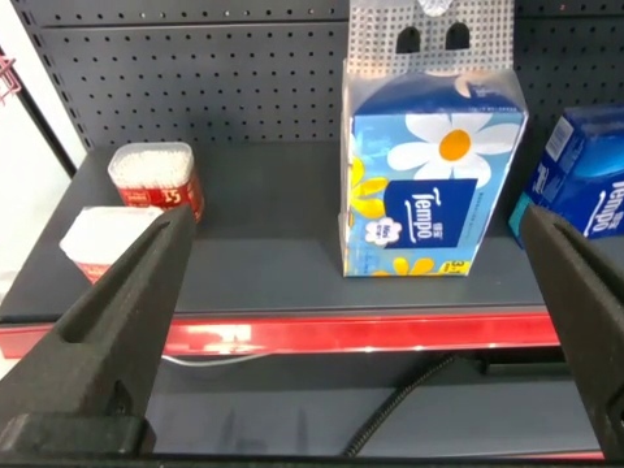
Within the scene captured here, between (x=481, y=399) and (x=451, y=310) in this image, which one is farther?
(x=481, y=399)

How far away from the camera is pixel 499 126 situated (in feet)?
1.05

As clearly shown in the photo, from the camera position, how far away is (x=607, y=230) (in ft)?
1.60

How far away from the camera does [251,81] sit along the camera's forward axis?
21.98 inches

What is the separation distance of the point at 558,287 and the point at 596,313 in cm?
1.6

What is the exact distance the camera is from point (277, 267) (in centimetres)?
47.5

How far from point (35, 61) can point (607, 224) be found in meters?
0.73

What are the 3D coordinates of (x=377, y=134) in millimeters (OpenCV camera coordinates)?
(51, -76, 325)

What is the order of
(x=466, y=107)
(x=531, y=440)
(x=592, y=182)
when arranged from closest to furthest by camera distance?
(x=466, y=107) → (x=592, y=182) → (x=531, y=440)

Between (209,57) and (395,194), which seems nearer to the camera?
(395,194)

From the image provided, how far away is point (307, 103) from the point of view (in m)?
0.58

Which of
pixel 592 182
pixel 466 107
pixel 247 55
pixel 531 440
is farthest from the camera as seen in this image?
pixel 531 440

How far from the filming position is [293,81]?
21.94 inches

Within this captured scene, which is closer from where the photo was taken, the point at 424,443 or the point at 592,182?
the point at 592,182

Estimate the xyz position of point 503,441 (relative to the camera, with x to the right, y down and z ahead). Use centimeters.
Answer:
(31.4, 33.8, 69.0)

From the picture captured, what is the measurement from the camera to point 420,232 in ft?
1.32

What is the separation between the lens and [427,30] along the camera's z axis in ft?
1.05

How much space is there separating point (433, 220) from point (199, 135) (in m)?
0.38

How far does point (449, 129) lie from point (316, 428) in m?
0.57

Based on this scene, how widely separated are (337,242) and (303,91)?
215 mm

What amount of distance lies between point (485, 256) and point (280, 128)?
325 millimetres

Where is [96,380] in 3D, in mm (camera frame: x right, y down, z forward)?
(-35, 24, 72)

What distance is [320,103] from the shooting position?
1.906 feet
